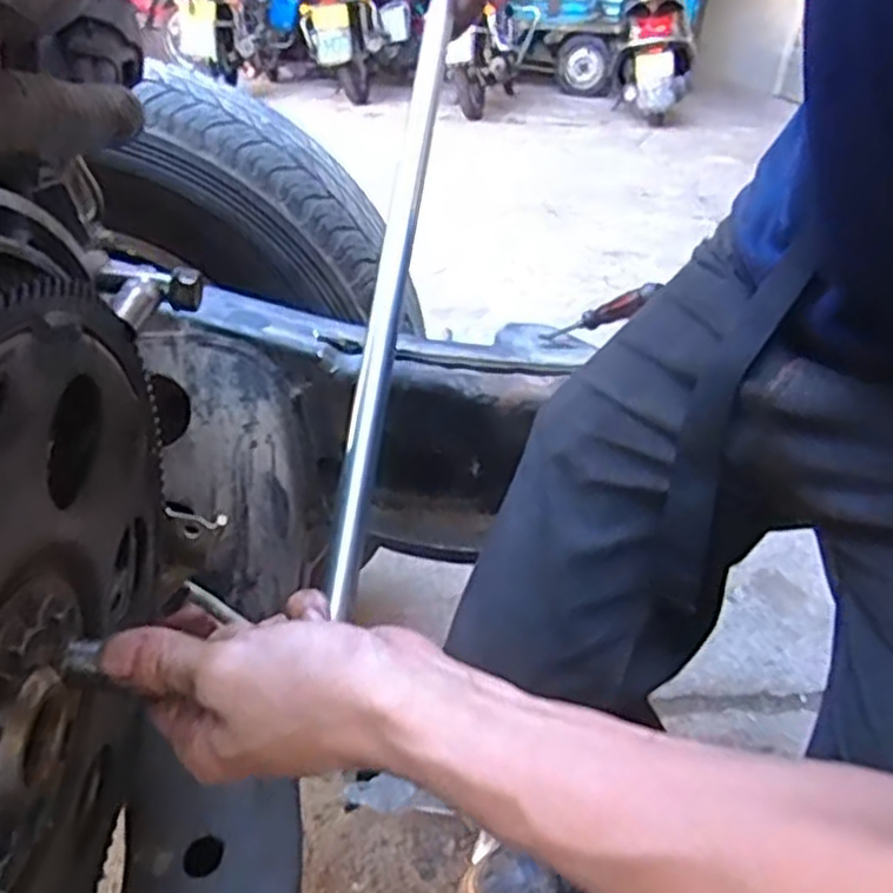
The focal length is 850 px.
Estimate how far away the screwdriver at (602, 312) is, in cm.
88.6
